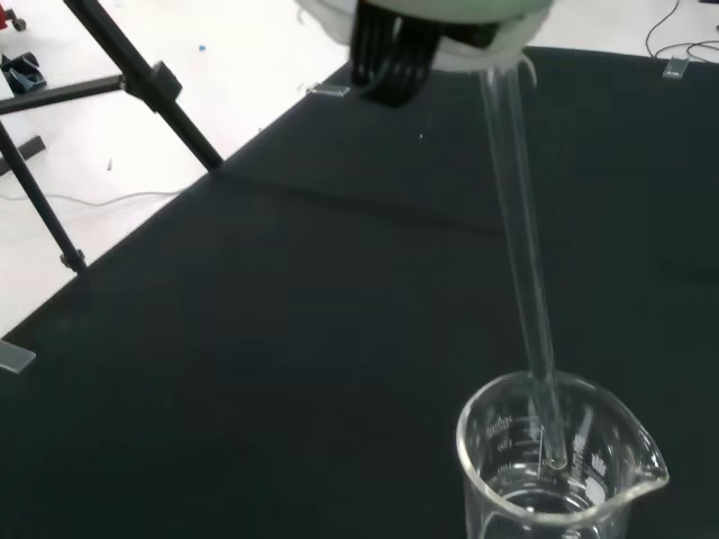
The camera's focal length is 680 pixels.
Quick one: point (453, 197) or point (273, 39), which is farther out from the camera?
Point (273, 39).
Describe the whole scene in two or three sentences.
A large black surface fills most of the view, with a clear glass beaker on it and a long transparent tube or rod reaching into the beaker from a white and black device above. Beyond the black surface is a pale floor, with black metal legs on the left and thin cables lying about.
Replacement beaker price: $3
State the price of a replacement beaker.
$3
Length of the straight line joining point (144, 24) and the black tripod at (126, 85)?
~2.938m.
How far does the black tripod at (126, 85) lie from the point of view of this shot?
~0.618m.
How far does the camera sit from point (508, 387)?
~0.276m.
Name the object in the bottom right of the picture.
A clear glass beaker
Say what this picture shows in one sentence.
A clear tube or rod held by a white and black device reaches down into a glass beaker on a dark surface.
